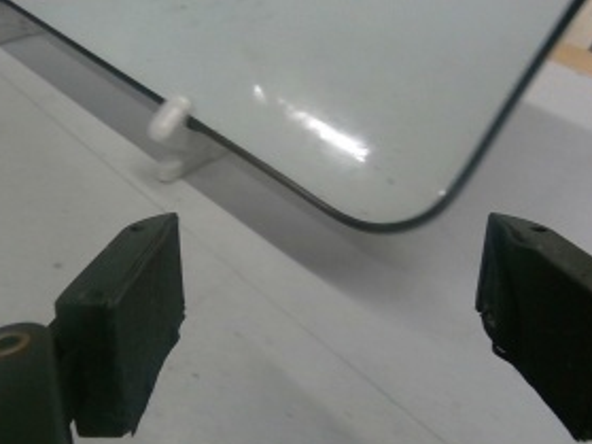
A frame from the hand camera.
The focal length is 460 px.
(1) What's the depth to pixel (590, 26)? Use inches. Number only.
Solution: 62.6
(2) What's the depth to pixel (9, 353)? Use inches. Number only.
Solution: 2.4
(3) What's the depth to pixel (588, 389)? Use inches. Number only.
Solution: 2.8
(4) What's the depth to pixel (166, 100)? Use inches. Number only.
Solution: 8.1
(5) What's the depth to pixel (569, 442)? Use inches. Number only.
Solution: 6.0
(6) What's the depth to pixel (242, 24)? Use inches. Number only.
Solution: 7.8
